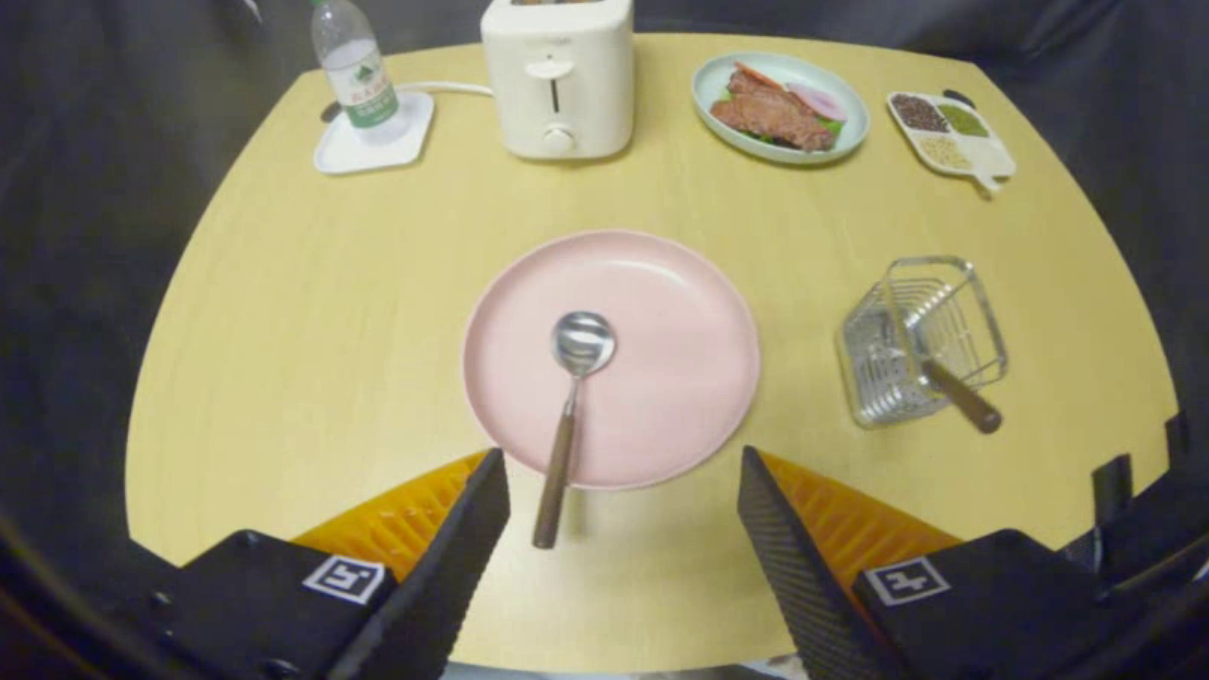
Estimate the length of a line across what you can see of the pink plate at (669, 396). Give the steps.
True size ≈ 21.5 cm
Edges: (462, 359), (759, 359)
Apparent size = 759 - 462 = 297 px
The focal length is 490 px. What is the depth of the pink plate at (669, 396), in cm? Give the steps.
Depth = focal length * true size / apparent size = 490 * 21.5 / 297 = 35.5 cm
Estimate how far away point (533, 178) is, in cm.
46.8
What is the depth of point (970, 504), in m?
0.280
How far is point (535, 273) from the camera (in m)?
0.385
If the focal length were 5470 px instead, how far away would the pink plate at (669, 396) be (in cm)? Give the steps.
Depth = focal length * true size / apparent size = 5470 * 21.5 / 297 = 396.0 cm
